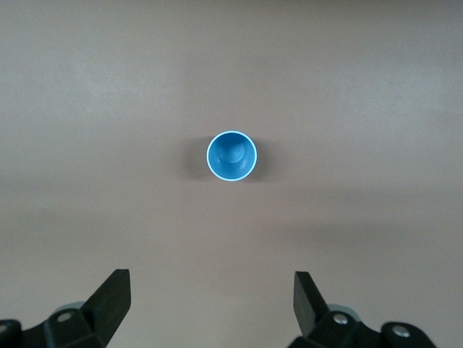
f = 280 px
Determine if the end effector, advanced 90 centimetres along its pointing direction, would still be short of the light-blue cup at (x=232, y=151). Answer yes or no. no
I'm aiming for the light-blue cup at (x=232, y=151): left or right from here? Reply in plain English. With respect to the fingers, the light-blue cup at (x=232, y=151) is located on the right.
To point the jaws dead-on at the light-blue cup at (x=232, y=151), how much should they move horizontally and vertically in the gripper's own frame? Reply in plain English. In the gripper frame, pointing the fingers straight at the light-blue cup at (x=232, y=151) calls for a shift of 1.3 centimetres to the right and 6.1 centimetres up.
